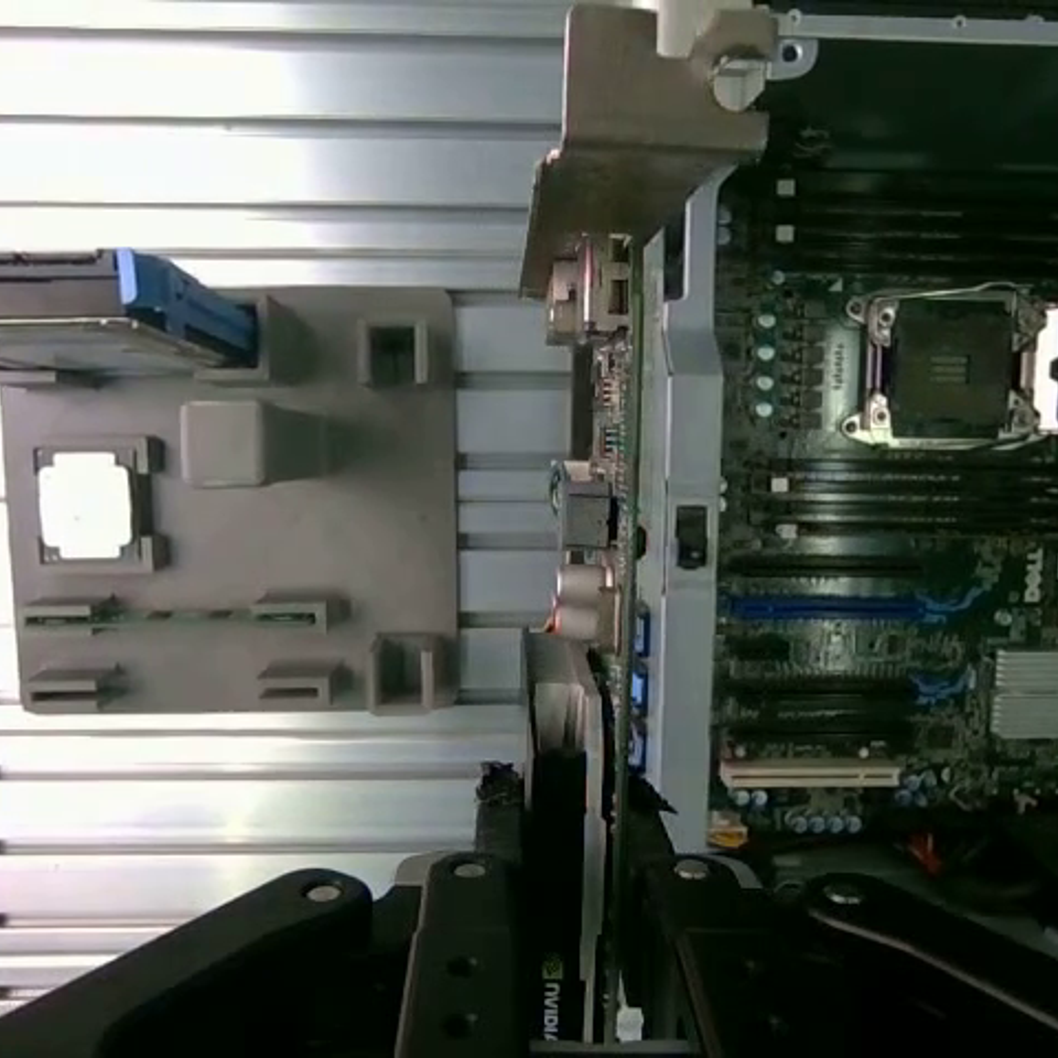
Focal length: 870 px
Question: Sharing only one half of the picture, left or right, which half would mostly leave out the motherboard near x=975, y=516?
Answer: Left.

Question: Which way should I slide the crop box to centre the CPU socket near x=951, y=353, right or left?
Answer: Right.

